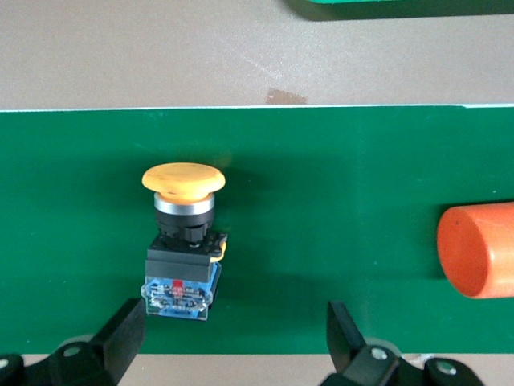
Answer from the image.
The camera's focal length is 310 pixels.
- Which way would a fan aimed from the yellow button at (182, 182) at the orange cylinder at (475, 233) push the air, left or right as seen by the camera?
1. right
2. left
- 1. right
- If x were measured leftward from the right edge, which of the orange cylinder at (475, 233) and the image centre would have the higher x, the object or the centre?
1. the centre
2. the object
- 1. the centre
